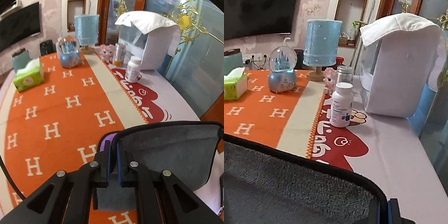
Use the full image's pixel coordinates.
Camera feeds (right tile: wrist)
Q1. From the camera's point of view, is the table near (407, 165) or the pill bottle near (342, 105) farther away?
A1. The pill bottle

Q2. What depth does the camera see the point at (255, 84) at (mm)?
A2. About 707 mm

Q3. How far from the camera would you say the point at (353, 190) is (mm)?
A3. About 124 mm

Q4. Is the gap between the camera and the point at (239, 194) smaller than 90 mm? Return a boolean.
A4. False

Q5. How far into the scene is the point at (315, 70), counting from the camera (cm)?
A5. About 79 cm

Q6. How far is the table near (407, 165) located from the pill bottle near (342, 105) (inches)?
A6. About 8 in

